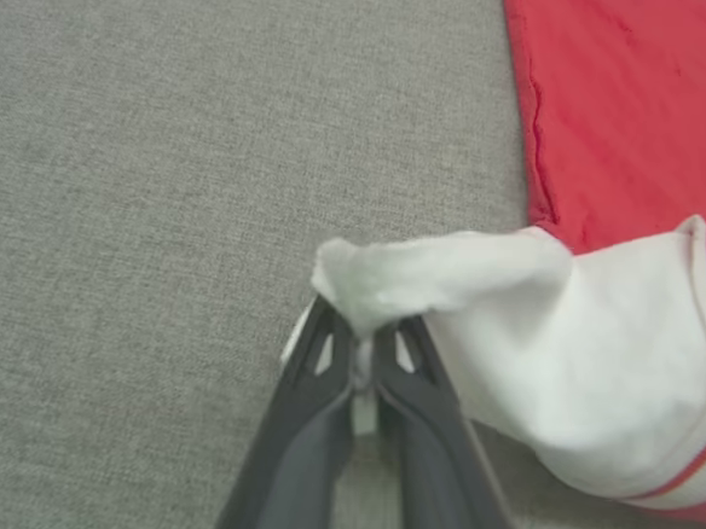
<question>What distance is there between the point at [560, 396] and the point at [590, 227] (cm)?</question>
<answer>Looks like 9.6 cm.</answer>
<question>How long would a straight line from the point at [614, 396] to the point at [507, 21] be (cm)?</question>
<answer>Roughly 21.3 cm in a straight line.</answer>
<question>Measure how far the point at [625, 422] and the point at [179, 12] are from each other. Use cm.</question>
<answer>21.2 cm or so.</answer>
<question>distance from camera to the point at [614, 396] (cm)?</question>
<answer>I'd say 12.1 cm.</answer>
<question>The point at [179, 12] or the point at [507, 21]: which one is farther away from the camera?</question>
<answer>The point at [507, 21] is further away.</answer>
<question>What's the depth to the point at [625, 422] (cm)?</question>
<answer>12.0 cm.</answer>
